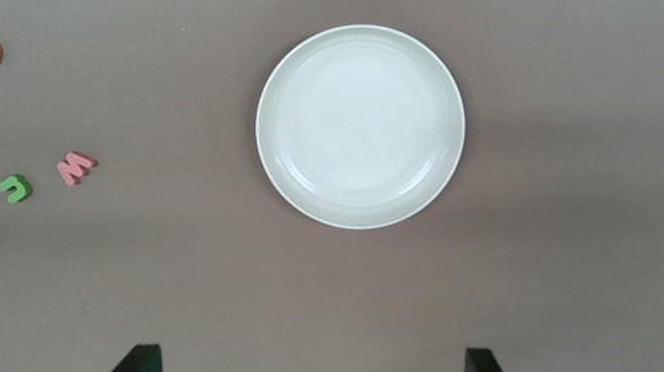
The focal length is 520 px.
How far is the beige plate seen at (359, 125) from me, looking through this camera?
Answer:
Looks like 19.9 in.
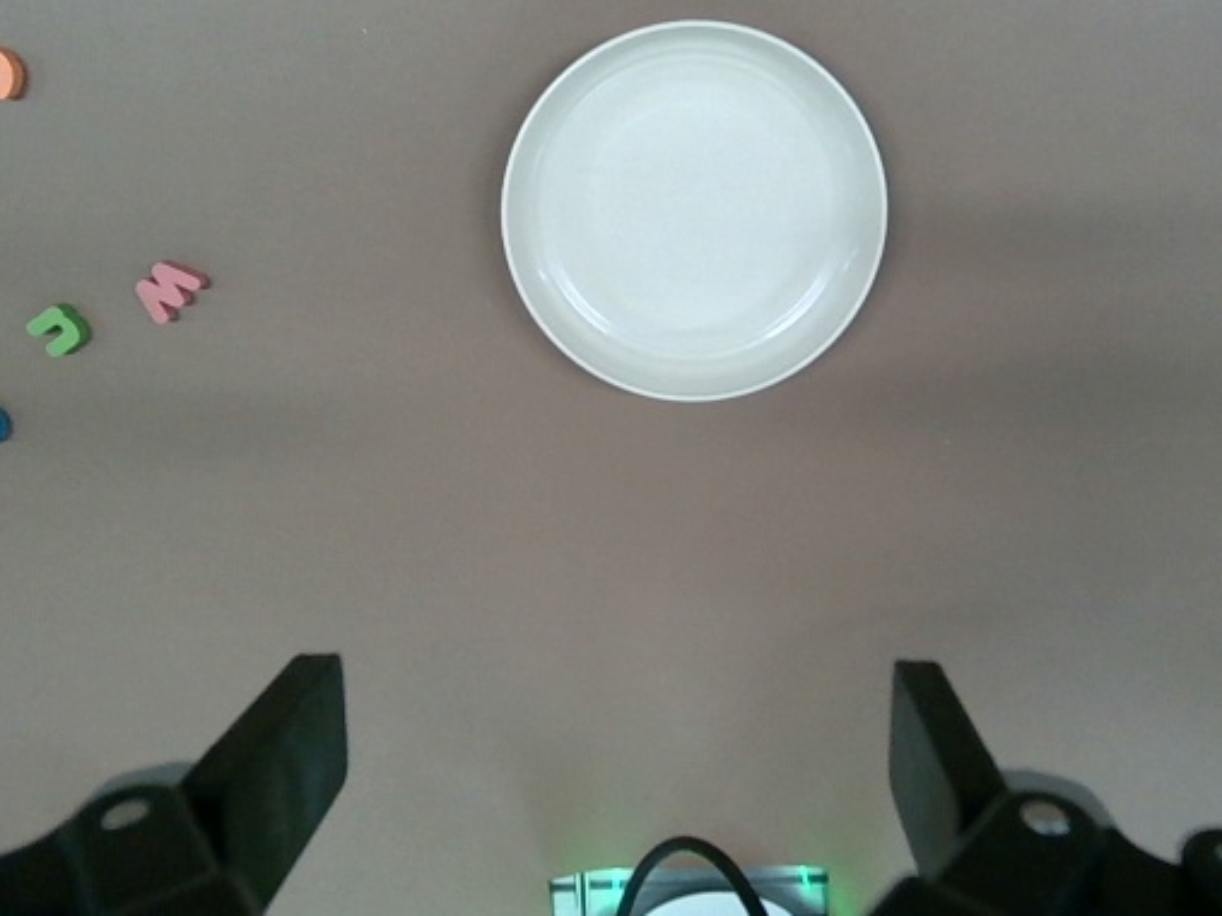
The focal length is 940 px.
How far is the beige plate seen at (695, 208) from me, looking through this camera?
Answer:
Looks like 19.5 in.
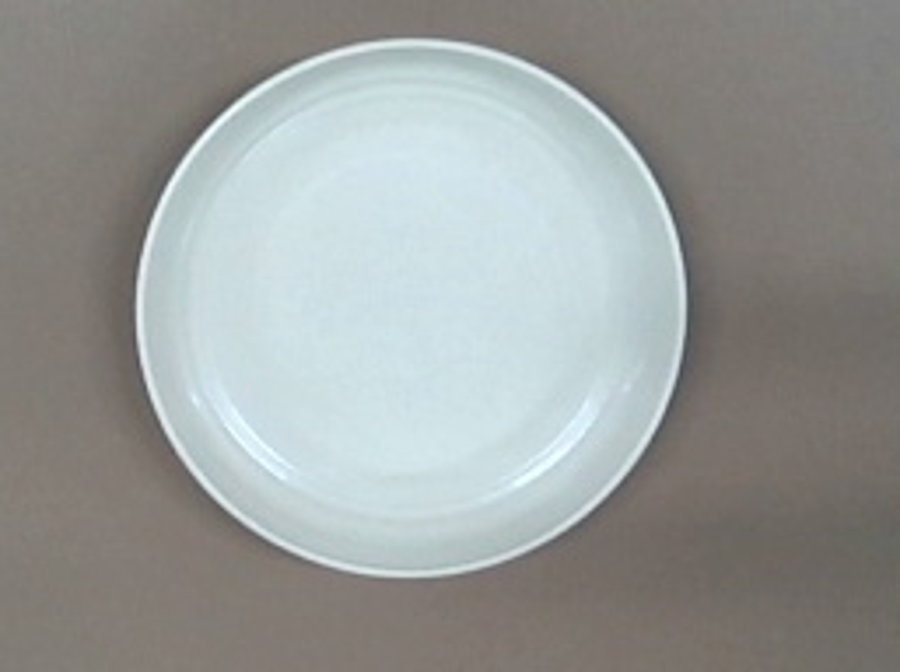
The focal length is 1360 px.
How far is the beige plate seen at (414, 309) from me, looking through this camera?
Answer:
Looks like 19.9 in.
